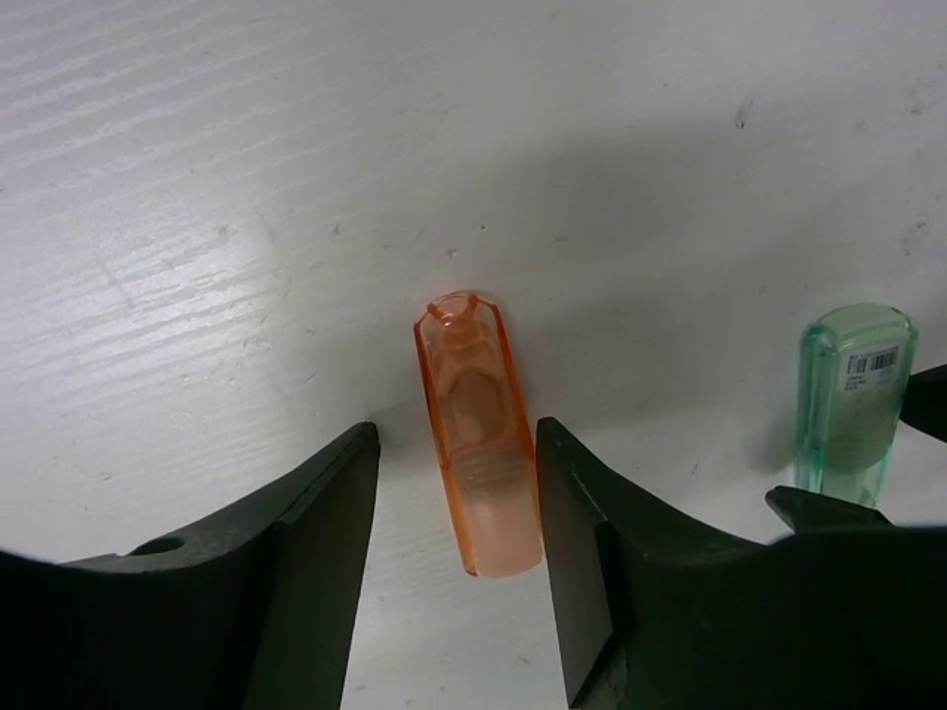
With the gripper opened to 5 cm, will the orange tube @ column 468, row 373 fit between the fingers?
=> Yes
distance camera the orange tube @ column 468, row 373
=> 13.7 cm
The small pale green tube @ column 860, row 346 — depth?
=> 15.0 cm
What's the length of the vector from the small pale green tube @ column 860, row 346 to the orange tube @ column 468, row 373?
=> 10.2 cm
